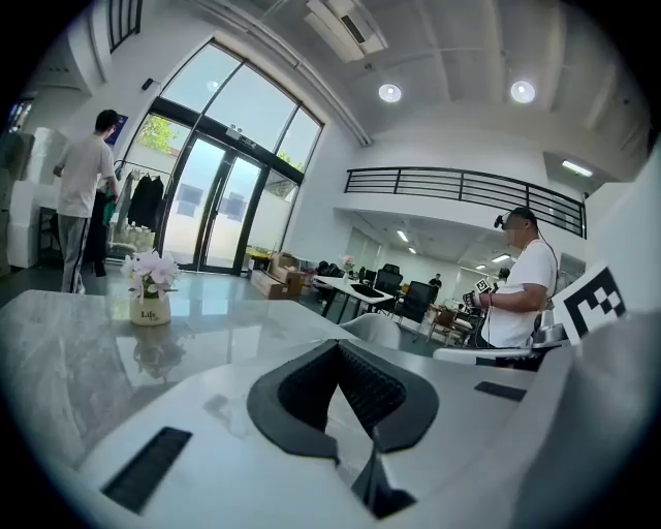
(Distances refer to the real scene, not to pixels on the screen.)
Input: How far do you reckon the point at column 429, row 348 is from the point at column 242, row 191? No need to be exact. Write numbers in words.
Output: four hundred forty-six centimetres
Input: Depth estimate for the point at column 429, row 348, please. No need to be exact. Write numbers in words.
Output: two hundred twenty-seven centimetres
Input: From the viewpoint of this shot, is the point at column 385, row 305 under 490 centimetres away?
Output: yes
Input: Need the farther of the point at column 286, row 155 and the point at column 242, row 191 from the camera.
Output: the point at column 286, row 155
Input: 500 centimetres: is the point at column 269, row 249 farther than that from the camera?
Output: no
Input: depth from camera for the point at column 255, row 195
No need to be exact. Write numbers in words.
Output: two hundred eighty centimetres
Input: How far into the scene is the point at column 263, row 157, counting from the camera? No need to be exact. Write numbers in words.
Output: two hundred sixty-five centimetres
